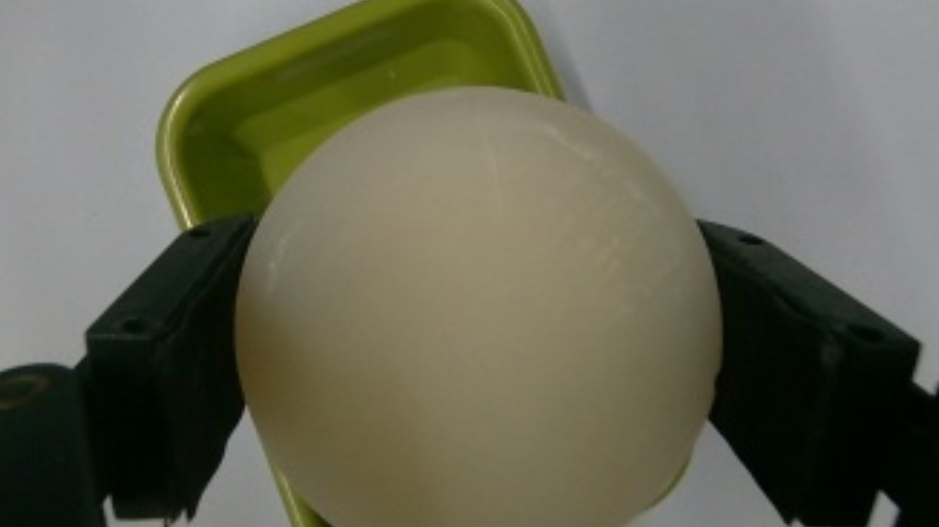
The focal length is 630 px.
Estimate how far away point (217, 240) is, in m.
0.087
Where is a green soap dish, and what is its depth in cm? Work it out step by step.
Location: (436, 35)
Edge pixels: (160, 167), (527, 22)
Span in the image = √((527 − 160)² + (167 − 22)²) = 395 px
True span ≈ 9.0 cm
Distance from the camera = focal length × true span / span in the image = 630 × 9.0 / 395 = 14.4 cm
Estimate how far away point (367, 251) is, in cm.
7.6
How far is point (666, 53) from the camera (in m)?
0.175
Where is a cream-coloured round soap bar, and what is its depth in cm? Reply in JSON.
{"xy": [482, 315], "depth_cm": 7.5}
